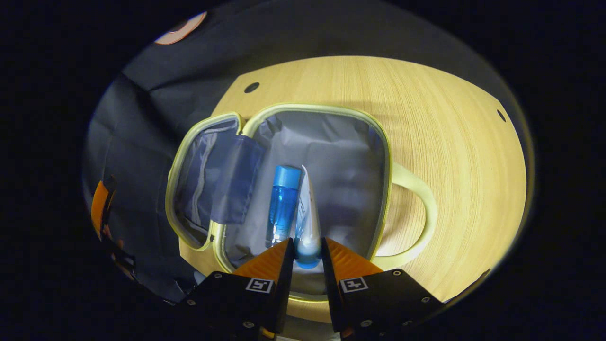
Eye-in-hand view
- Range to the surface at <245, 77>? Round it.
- 44 centimeters
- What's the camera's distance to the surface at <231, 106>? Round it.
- 41 centimeters
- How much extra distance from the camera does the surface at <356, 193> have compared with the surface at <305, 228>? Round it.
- 9 centimeters
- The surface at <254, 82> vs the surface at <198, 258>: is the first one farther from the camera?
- yes
